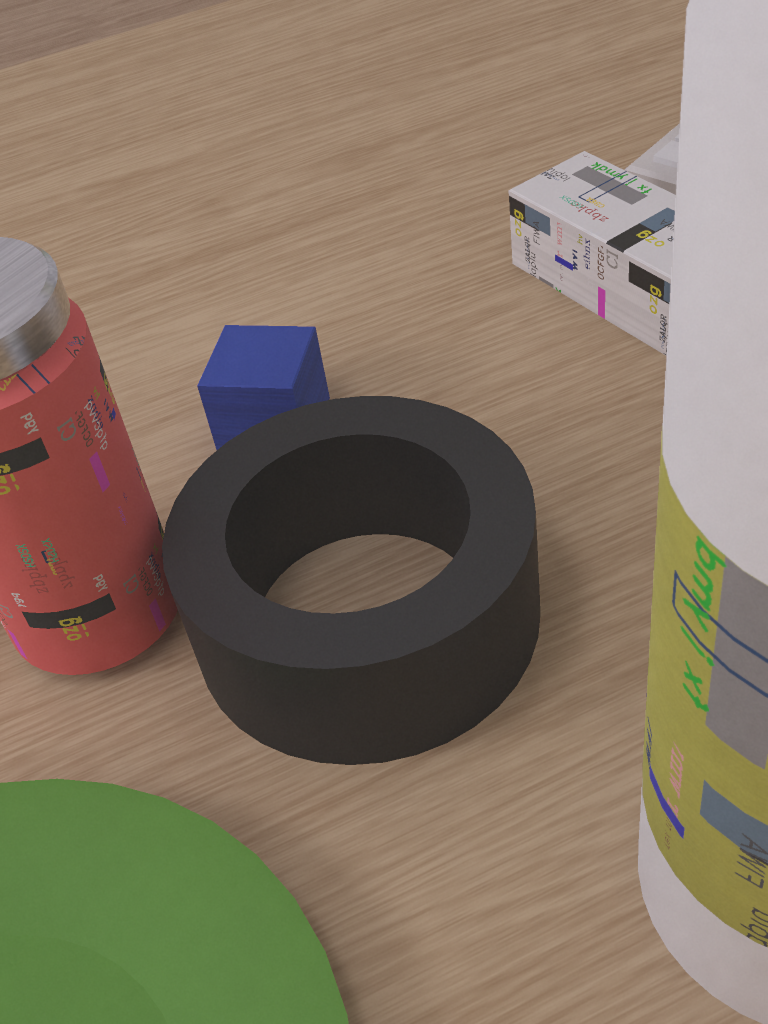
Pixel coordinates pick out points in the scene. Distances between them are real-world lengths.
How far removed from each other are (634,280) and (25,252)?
0.242m

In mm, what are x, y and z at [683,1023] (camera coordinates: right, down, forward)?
(74, 127, 295)

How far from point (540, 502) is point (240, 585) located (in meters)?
0.127

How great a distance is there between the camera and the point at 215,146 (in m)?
0.644

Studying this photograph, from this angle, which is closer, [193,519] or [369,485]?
[193,519]

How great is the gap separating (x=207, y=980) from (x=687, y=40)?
251mm

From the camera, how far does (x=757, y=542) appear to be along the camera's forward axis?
0.187 meters

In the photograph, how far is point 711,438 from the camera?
0.185m

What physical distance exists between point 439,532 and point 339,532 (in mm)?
37

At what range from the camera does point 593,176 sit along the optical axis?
0.503m

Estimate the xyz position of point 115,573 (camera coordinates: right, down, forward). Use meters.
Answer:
(-0.083, 0.019, 0.367)

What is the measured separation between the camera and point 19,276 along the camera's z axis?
1.045ft

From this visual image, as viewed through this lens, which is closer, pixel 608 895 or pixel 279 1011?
pixel 279 1011

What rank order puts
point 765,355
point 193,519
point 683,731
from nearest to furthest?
point 765,355, point 683,731, point 193,519

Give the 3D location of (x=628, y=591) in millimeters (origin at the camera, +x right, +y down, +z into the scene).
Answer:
(81, 26, 393)

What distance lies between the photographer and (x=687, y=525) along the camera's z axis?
205 mm

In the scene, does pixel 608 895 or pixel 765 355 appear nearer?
pixel 765 355

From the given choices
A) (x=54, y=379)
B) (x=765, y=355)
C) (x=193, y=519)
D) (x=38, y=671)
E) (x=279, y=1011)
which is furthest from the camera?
(x=38, y=671)

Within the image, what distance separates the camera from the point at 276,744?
1.191 feet

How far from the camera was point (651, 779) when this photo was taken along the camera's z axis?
0.905 feet

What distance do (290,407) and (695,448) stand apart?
26.2cm

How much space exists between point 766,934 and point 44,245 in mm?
475

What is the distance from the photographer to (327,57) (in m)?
0.705
